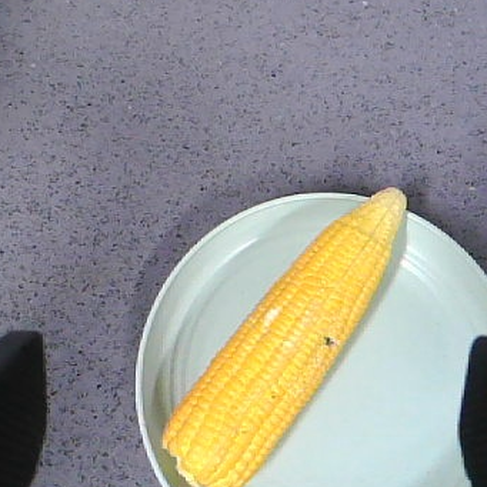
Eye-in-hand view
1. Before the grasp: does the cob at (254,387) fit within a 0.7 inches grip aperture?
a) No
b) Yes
a
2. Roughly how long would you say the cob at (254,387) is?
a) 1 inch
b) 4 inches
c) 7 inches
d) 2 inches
c
